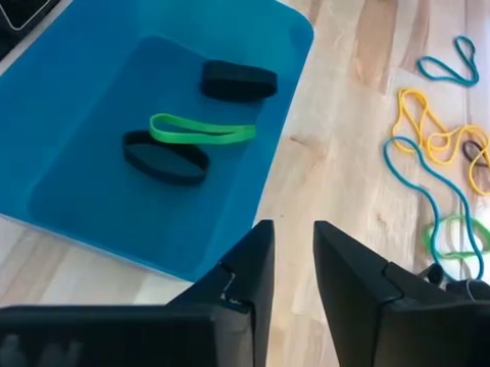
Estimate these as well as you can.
| L/R of the blue bin at 106,71 w.r.t. gripper | Left |
| Own-frame vertical end effector shift toward the blue bin at 106,71 | Up |
